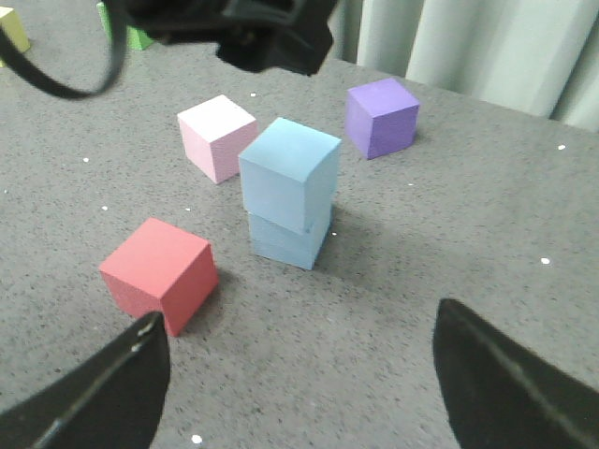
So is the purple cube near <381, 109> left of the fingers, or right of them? Right.
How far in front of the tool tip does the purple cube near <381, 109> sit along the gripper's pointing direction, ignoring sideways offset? Around 40.6 cm.
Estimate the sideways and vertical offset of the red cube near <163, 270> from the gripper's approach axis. 10.6 cm left, 9.3 cm down.
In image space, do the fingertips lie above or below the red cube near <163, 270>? Below.
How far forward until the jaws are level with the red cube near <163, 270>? Around 21.5 cm.
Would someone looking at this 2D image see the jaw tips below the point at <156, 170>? Yes.
